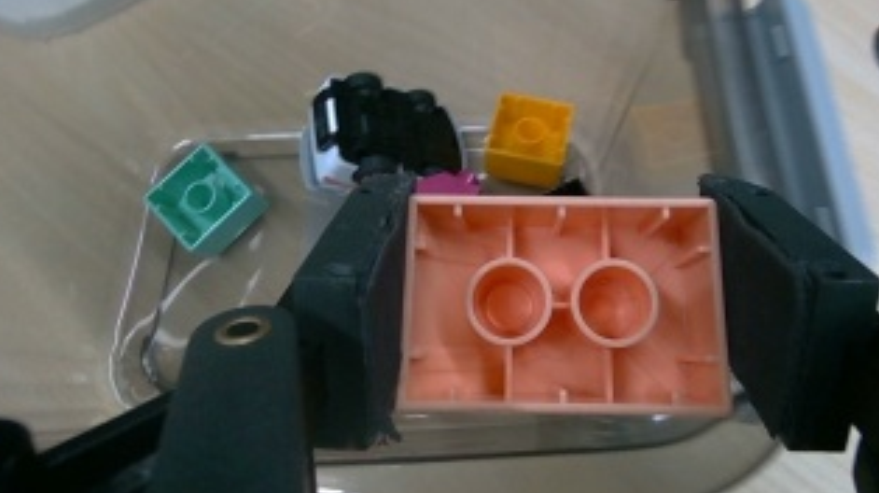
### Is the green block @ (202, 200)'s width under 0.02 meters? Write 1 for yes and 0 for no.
0

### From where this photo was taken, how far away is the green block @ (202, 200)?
0.245 meters.

